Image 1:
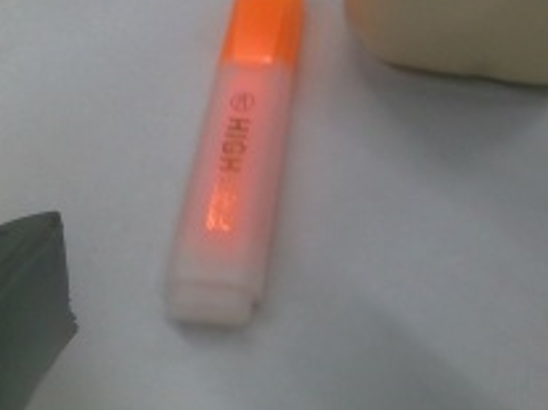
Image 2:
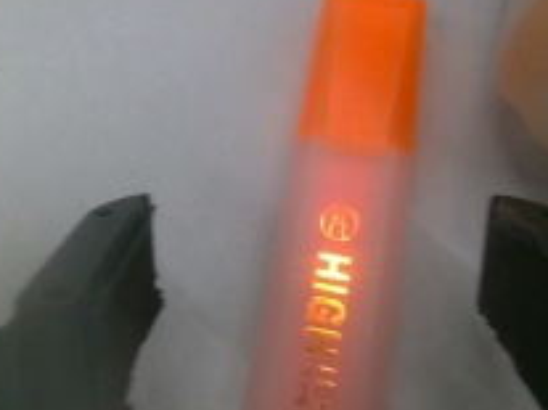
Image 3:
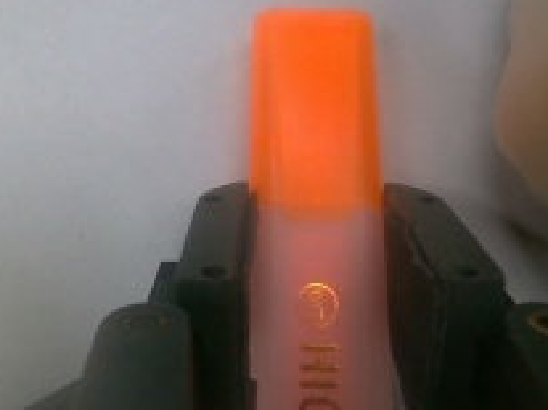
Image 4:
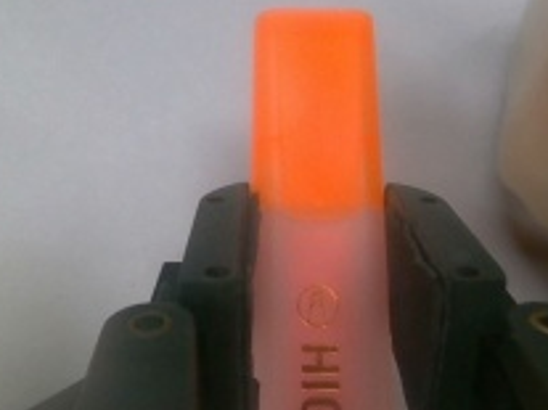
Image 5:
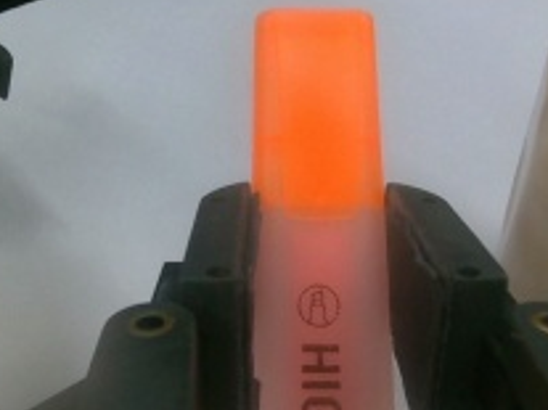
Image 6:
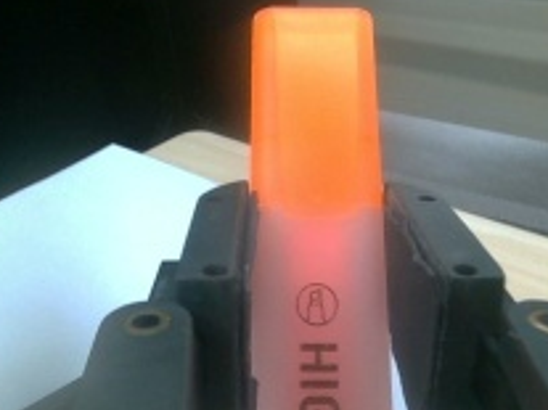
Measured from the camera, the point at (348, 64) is 0.090 metres away.
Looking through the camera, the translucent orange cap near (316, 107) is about 0.089 metres away.
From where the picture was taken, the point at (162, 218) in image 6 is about 0.439 metres away.
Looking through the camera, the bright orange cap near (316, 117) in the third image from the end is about 0.085 metres away.
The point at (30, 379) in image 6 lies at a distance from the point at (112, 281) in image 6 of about 0.085 metres.
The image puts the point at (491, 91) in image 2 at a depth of 0.133 metres.
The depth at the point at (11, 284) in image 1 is 0.076 metres.
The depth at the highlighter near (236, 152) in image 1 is 0.159 metres.
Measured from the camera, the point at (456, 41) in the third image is 0.123 metres away.
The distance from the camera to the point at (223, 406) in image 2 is 0.113 metres.
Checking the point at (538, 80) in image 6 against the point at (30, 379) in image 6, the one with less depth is the point at (30, 379) in image 6.
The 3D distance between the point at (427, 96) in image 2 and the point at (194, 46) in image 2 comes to 0.056 metres.
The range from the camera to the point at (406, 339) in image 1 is 0.145 metres.
